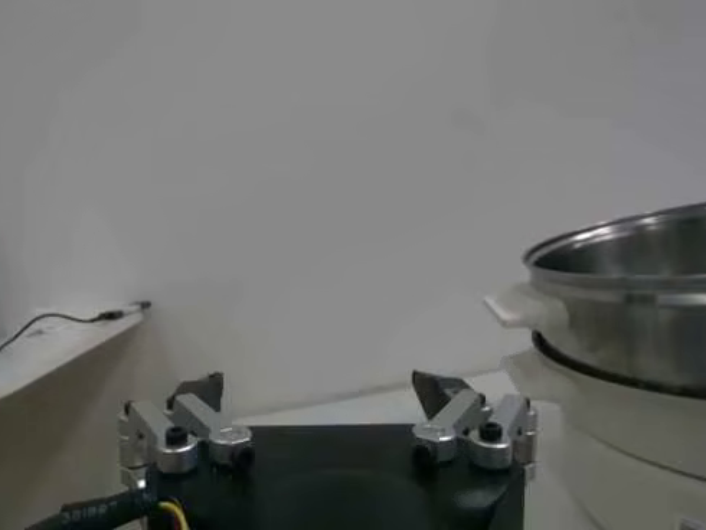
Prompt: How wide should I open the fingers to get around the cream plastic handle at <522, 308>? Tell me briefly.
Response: Around 5.9 cm across.

